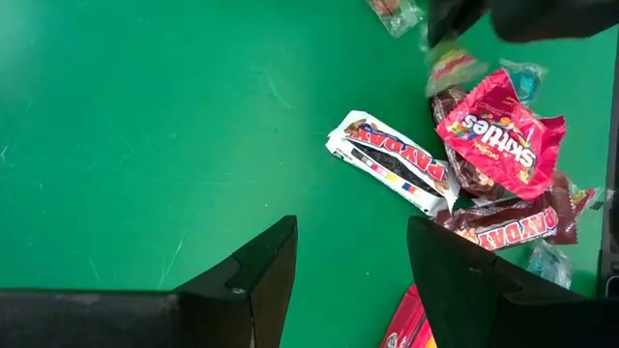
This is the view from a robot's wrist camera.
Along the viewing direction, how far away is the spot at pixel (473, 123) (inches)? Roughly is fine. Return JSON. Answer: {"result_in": 9}
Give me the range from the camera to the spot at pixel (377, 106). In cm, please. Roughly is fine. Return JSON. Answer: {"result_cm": 25}
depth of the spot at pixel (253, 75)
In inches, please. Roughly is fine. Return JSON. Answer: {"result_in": 10}
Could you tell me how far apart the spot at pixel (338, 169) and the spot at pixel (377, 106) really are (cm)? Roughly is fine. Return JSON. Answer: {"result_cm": 6}
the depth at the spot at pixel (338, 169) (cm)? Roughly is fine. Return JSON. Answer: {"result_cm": 24}
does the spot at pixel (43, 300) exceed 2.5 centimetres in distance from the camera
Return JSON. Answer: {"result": true}
